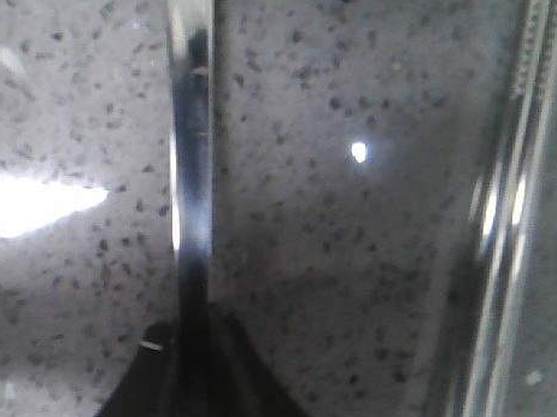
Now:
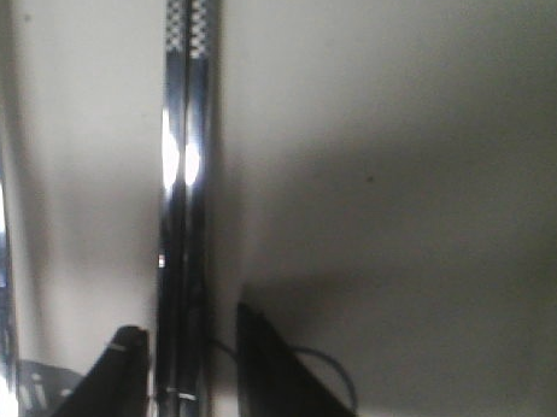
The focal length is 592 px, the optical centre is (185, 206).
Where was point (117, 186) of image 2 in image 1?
out of view
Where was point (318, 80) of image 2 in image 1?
out of view
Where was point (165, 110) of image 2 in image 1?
out of view
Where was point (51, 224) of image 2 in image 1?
out of view
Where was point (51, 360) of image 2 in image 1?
out of view
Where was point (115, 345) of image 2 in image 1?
on the gripper
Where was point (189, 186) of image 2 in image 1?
out of view
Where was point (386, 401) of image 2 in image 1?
out of view
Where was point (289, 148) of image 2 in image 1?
out of view
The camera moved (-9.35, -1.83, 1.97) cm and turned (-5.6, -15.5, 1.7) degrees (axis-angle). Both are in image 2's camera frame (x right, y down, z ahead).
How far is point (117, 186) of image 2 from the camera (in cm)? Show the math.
Same point in image 1: out of view, so can't triangulate
Depth ~ 12.2 cm
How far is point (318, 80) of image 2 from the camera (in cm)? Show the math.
Same point in image 1: out of view, so can't triangulate
Depth ~ 10.6 cm
